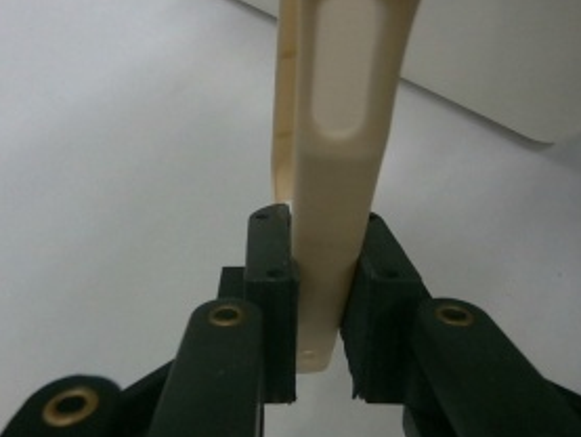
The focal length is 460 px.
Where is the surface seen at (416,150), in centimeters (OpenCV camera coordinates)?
(6.6, -3.6, 24.0)

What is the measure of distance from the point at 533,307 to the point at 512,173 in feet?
0.242

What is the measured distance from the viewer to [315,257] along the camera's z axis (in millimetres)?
84

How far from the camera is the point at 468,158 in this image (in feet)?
0.780

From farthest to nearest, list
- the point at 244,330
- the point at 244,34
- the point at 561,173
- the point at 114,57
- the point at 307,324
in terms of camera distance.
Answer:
the point at 244,34 → the point at 114,57 → the point at 561,173 → the point at 307,324 → the point at 244,330

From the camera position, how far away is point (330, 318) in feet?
0.310

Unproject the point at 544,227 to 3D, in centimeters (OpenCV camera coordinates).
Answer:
(11.8, 0.4, 21.6)

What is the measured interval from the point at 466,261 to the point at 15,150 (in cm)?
22.3

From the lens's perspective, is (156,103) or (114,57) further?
(114,57)

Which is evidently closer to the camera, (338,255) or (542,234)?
(338,255)

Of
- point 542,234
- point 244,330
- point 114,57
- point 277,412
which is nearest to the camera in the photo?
point 244,330

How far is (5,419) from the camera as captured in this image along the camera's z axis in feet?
0.505

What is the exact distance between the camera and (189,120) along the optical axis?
0.796ft

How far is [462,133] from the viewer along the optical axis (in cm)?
24.8

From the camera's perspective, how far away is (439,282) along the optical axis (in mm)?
196

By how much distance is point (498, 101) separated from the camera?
234mm

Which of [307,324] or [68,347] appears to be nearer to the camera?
[307,324]

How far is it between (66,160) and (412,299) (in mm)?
199

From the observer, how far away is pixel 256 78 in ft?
0.872

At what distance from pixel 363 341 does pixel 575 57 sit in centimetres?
18.2

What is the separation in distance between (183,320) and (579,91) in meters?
0.200

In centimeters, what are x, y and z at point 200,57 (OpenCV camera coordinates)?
(-5.5, -9.8, 27.5)

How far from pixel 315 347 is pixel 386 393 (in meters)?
0.024
